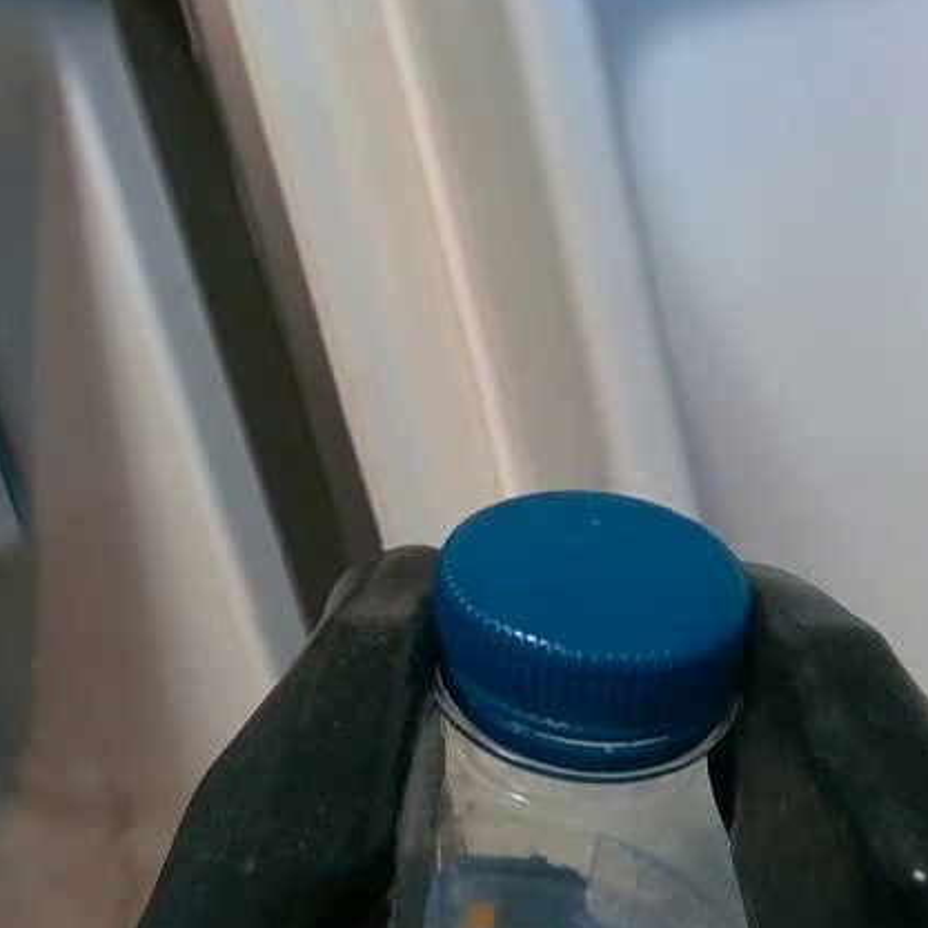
### Hooking the bottle near x=610, y=780 and towing it leftward across the picture would take it which way, away from the centre or toward the centre?
toward the centre

### If y counts upward from the bottom of the image, does min(y of the bottle near x=610, y=780, y of the blue cap near x=590, y=608) equal the y of the bottle near x=610, y=780?
yes

